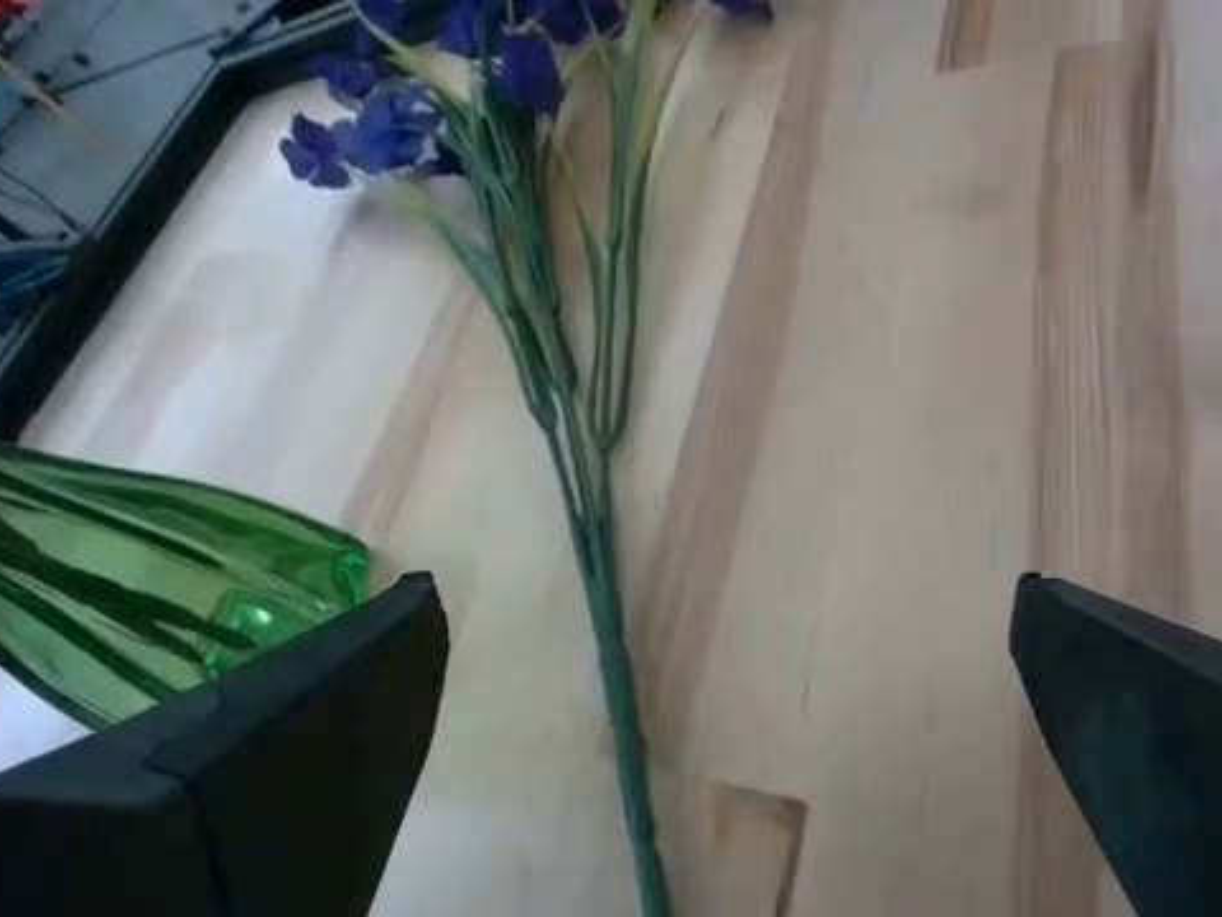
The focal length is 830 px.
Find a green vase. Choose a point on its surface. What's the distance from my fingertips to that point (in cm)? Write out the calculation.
Where the fingertips would meet: at (737, 610), depth ≈ 11.0 cm
Green vase: at (82, 584), depth ≈ 16.0 cm
Ahead = object depth - fingertip depth = 16.0 - 11.0 = 5.0 cm
Right of the fingertips ≈ -12.4 cm
Down from the fingertips ≈ 0.4 cm
Total distance = √(ahead² + right² + down²) = √(5.0² + (-12.4)² + 0.4²) = 13.4 cm
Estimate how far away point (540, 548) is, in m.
0.19
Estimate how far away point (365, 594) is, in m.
0.20
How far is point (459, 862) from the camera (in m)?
0.16
